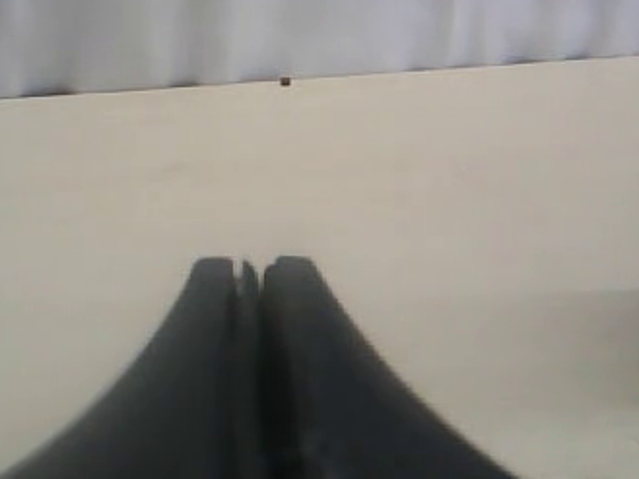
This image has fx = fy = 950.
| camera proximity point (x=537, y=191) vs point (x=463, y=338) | point (x=463, y=338) |
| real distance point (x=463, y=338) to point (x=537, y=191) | 14 cm |
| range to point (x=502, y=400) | 42 cm |
